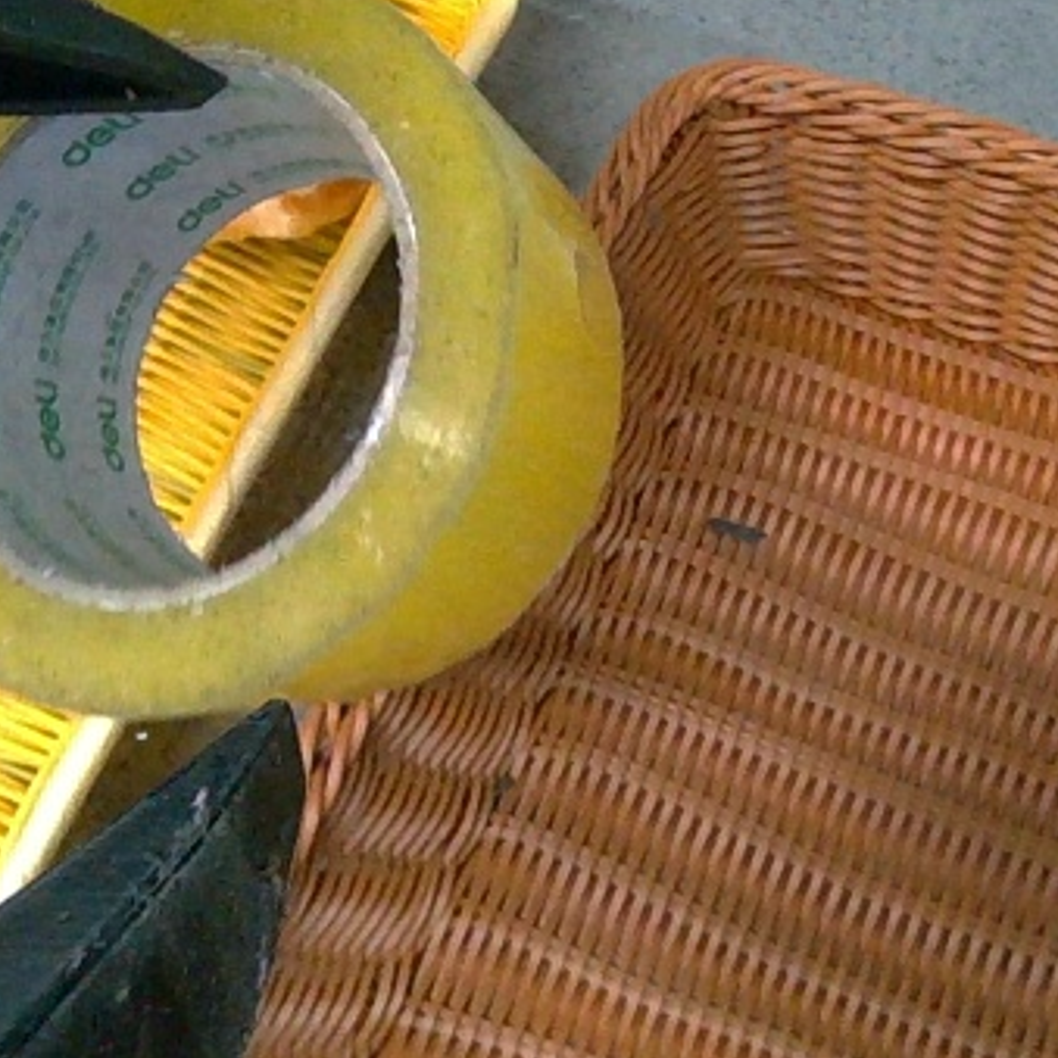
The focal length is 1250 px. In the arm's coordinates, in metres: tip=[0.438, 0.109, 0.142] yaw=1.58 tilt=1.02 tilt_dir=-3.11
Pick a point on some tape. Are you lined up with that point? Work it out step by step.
Tape: pixel (20, 244)
Going straight down, the gripper lands at: (734, 995)
Offset right in the picture ≈ -0.117 m
Offset up in the picture ≈ 0.092 m
Picture right, in the arm's axes = (cos(yaw), sin(yaw)) = (cos(1.58), sin(1.58)) = (-0.009, 1.000)
Picture up, in the arm's axes = (-sin(yaw), cos(yaw)) = (-1.000, -0.009)
Move = offset right × picture right + offset up × picture up = -0.117 × (-0.009, 1.000) + 0.092 × (-1.000, -0.009) = (-0.091, -0.118) m
Goal = tip + move = (0.438, 0.109) + (-0.091, -0.118) = (0.347, -0.009) m
Distance to move = √((-0.091)² + (-0.118)²) = 0.149 m
Lined up (within 0.02 m)? 0.149 ≥ 0.02, so no
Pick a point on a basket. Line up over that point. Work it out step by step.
Basket: pixel (866, 837)
Going straight down, the gripper lands at: (734, 995)
Offset right in the picture ≈ 0.032 m
Offset up in the picture ≈ 0.037 m
Picture right, in the arm's axes = (cos(yaw), sin(yaw)) = (cos(1.58), sin(1.58)) = (-0.009, 1.000)
Picture up, in the arm's axes = (-sin(yaw), cos(yaw)) = (-1.000, -0.009)
Move = offset right × picture right + offset up × picture up = 0.032 × (-0.009, 1.000) + 0.037 × (-1.000, -0.009) = (-0.037, 0.032) m
Goal = tip + move = (0.438, 0.109) + (-0.037, 0.032) = (0.401, 0.141) m
Distance to move = √((-0.037)² + 0.032²) = 0.049 m
Lined up before moving (within 0.02 m)? 0.049 ≥ 0.02, so no
